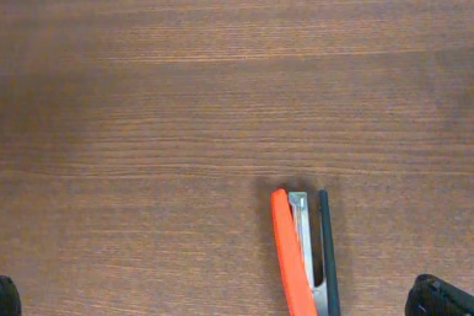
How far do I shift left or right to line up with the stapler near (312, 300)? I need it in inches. right: 2.5
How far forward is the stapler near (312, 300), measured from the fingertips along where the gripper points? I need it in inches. 4.8
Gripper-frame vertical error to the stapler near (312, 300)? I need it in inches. down: 5.1
